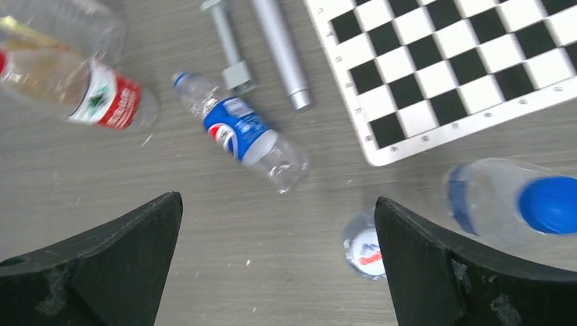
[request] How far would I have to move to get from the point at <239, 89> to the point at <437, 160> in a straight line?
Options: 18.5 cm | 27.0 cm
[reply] 27.0 cm
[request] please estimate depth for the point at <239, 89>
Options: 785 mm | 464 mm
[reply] 464 mm
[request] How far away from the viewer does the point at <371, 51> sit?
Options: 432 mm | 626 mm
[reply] 432 mm
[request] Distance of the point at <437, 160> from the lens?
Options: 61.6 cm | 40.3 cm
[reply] 40.3 cm
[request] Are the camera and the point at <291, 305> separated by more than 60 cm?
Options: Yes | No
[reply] No
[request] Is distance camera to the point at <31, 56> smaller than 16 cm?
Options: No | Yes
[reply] No
